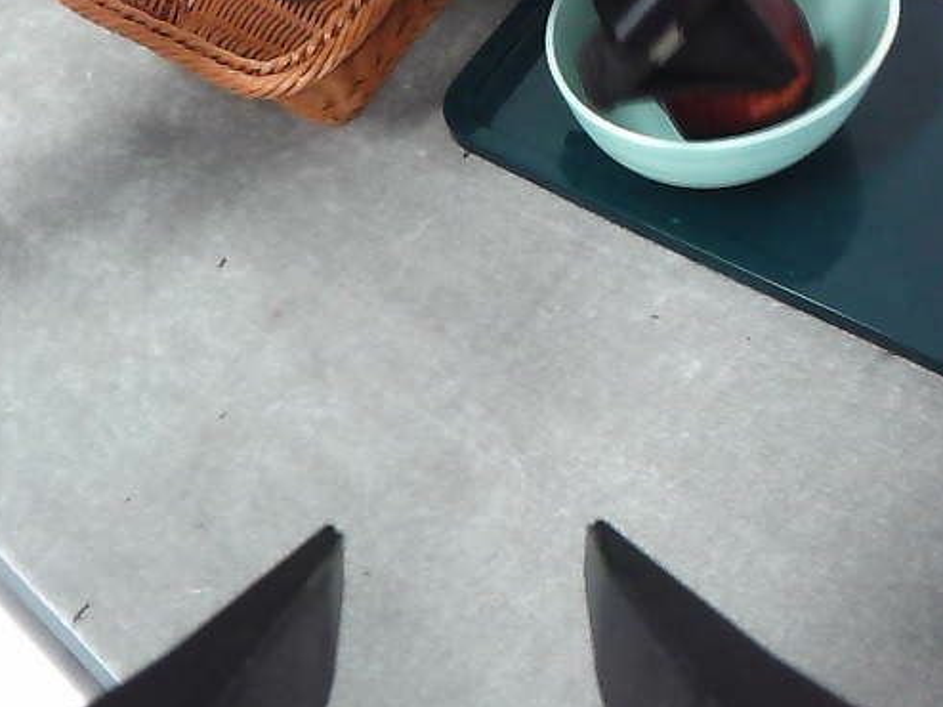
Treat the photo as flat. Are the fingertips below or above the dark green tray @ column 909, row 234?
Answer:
below
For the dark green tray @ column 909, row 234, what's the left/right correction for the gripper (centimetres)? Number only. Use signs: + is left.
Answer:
-16.1
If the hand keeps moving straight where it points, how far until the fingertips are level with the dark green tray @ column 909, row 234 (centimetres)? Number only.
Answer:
20.0
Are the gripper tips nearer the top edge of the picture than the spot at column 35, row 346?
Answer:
no
